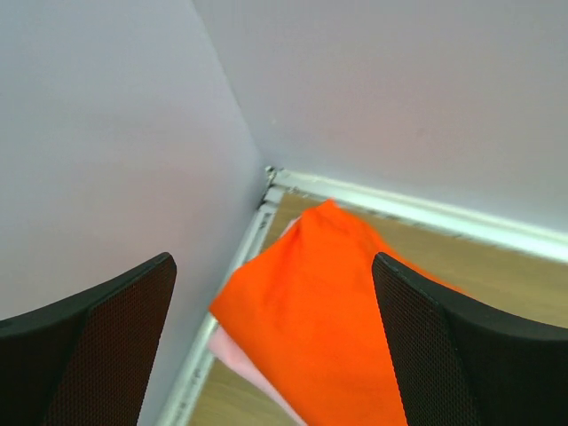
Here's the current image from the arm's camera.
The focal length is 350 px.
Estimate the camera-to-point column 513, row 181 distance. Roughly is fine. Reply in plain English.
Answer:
It's about 35 centimeters away.
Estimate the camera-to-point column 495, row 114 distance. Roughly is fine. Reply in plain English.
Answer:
It's about 29 centimeters away.
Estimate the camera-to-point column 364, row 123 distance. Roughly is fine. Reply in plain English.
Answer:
It's about 36 centimeters away.
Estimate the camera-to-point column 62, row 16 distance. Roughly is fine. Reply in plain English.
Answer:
It's about 22 centimeters away.
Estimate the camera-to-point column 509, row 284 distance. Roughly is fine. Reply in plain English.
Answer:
It's about 39 centimeters away.
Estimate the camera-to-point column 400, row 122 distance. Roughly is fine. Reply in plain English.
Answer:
It's about 34 centimeters away.
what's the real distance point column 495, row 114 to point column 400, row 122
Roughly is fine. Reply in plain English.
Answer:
roughly 8 centimeters
